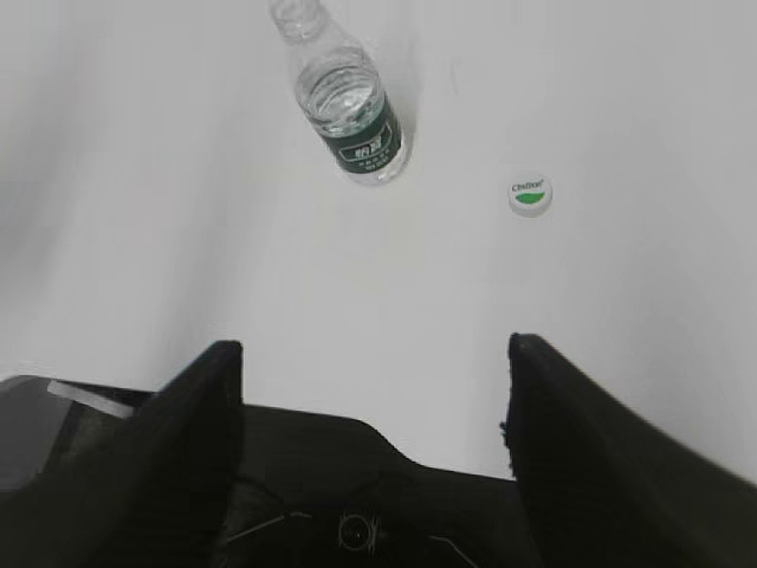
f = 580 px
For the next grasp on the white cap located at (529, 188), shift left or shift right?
From what I can see, right.
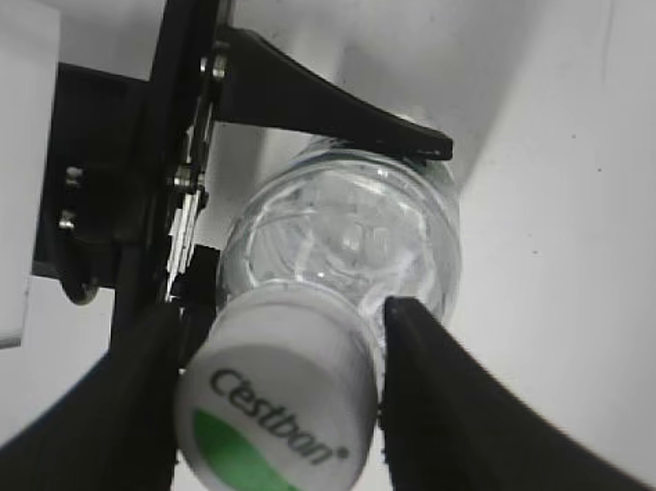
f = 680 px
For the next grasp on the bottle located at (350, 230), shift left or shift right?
From what I can see, right.
